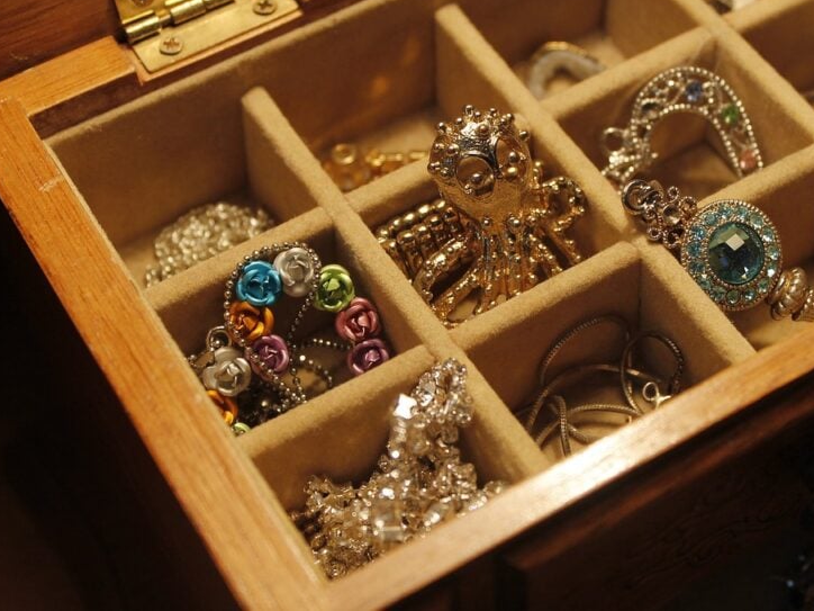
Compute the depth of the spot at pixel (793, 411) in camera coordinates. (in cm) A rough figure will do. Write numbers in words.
Forty-one centimetres
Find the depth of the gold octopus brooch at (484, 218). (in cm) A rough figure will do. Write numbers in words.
Forty-five centimetres
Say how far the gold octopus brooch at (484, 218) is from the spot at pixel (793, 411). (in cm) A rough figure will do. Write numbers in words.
Eight centimetres
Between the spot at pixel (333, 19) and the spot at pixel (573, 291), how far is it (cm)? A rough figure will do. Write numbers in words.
Eight centimetres
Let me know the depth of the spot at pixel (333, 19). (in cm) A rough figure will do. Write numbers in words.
Forty-seven centimetres
